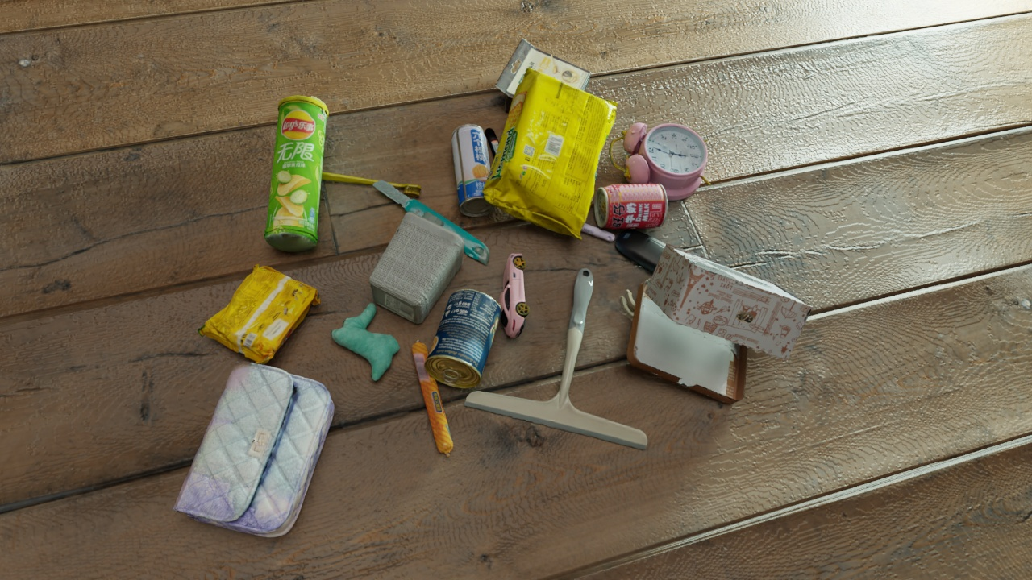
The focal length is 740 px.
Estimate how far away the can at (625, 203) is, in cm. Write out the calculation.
Edge pixels: (593, 208), (667, 204)
Physical span across the line of sight ≈ 11.0 cm
Span in the image = sqrt((667 - 593)^2 + (208 - 204)^2) = 74 px
Distance from the camera = focal length * physical span / span in the image = 740 * 11.0 / 74 = 110.0 cm
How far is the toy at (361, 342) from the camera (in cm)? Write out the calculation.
Edge pixels: (348, 317), (389, 367)
Physical span across the line of sight ≈ 8.6 cm
Span in the image = sqrt((389 - 348)^2 + (367 - 317)^2) = 65 px
Distance from the camera = focal length * physical span / span in the image = 740 * 8.6 / 65 = 97.9 cm
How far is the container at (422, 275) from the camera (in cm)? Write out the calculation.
Edge pixels: (441, 225), (392, 311)
Physical span across the line of sight ≈ 13.4 cm
Span in the image = sqrt((441 - 392)^2 + (311 - 225)^2) = 99 px
Distance from the camera = focal length * physical span / span in the image = 740 * 13.4 / 99 = 100.2 cm
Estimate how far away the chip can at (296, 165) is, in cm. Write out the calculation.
Edge pixels: (302, 95), (290, 252)
Physical span across the line of sight ≈ 22.2 cm
Span in the image = sqrt((302 - 290)^2 + (252 - 95)^2) = 157 px
Distance from the camera = focal length * physical span / span in the image = 740 * 22.2 / 157 = 104.6 cm
